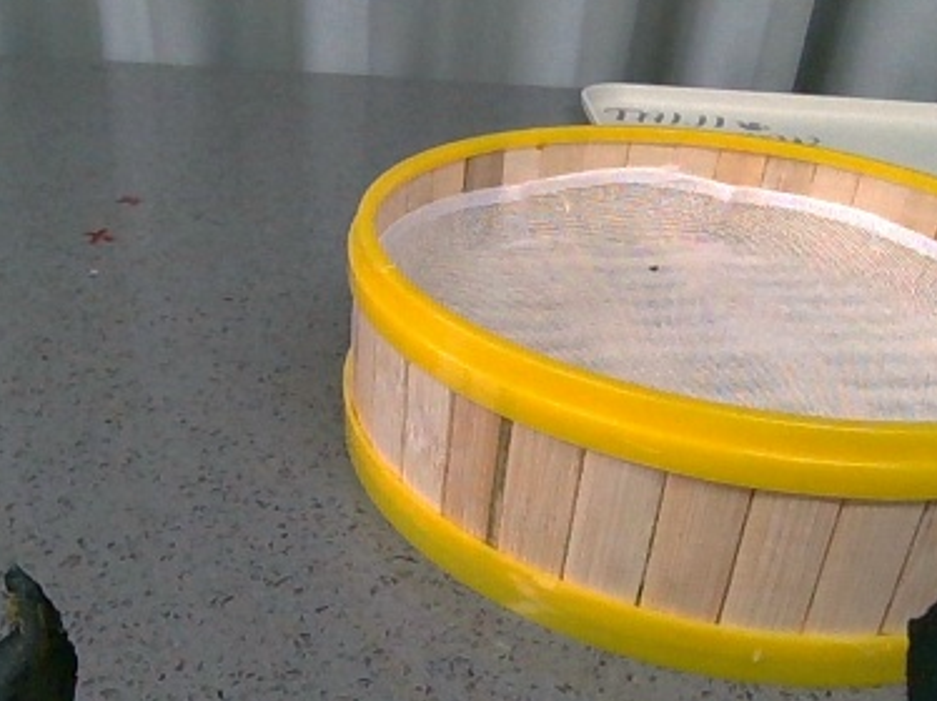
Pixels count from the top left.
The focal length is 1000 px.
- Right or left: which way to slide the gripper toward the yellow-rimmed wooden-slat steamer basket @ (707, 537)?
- right
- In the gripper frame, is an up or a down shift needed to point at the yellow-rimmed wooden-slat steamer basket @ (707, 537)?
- down
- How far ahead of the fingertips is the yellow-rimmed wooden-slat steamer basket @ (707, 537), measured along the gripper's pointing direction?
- ~9.1 centimetres
